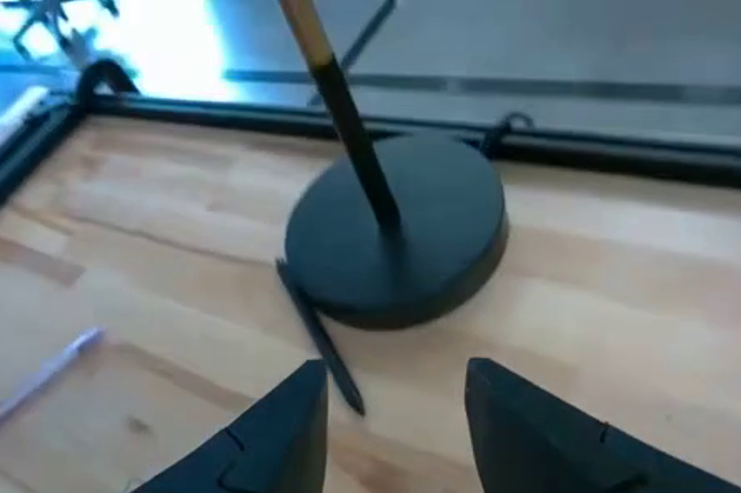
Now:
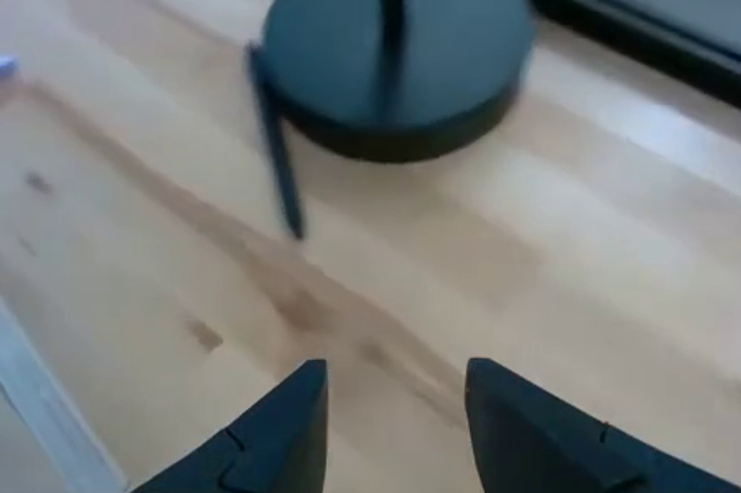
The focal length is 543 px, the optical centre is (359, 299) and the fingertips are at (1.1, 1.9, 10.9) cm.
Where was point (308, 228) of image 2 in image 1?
[366, 402]
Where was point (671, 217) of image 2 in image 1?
[681, 299]
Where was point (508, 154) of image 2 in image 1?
[521, 285]
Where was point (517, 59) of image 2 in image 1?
[499, 204]
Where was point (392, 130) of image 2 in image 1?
[411, 296]
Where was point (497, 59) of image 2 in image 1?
[481, 209]
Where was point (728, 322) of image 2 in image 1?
out of view
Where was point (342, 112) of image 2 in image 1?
[361, 295]
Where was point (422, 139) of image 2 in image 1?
[440, 295]
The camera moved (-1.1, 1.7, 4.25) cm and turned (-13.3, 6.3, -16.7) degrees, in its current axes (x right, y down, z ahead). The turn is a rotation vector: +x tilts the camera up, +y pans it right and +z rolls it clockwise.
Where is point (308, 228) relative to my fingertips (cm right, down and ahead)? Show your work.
Match in image 1: (366, 402)
Lens distortion: small
Without the rotation = (366, 402) rotated by (13.3, -6.3, 16.7) degrees = (296, 266)
Disparity in y = 266 - 228 = 38 px
Pixels from centre = 266 - 299 = -33 px
Depth = (focal length * move down - pixels from centre * move ahead) / disparity = (543 * 1.7 - (-33) * 4.25) / 38 = (923.1 - (-140.25)) / 38 = 1063.35 / 38 = 28.0 cm
Right of the camera = (x - centre x) * depth / focal length = (308 - 359) * 28.0 / 543 = -2.6 cm
Down from the camera = (y - centre y) * depth / focal length = (228 - 299) * 28.0 / 543 = -3.7 cm
From the fingertips = (right, down, depth) - fingertips = (-2.6, -3.7, 28.0) - (1.1, 1.9, 10.9) = (-3.7, -5.6, 17.1) cm
Would closing now pinch that exact spot? no
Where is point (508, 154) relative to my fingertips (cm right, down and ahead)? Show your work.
Match in image 1: (521, 285)
Lens distortion: small
Without the rotation = (521, 285) rotated by (13.3, -6.3, 16.7) degrees = (477, 199)
Disparity in y = 199 - 154 = 45 px
Pixels from centre = 199 - 299 = -100 px
Depth = (focal length * move down - pixels from centre * move ahead) / disparity = (543 * 1.7 - (-100) * 4.25) / 45 = (923.1 - (-425)) / 45 = 1348.1 / 45 = 30.0 cm
Right of the camera = (x - centre x) * depth / focal length = (508 - 359) * 30.0 / 543 = 8.2 cm
Down from the camera = (y - centre y) * depth / focal length = (154 - 299) * 30.0 / 543 = -8.0 cm
From the fingertips = (right, down, depth) - fingertips = (8.2, -8.0, 30.0) - (1.1, 1.9, 10.9) = (7.1, -9.9, 19.1) cm
Would closing now pinch that exact spot? no
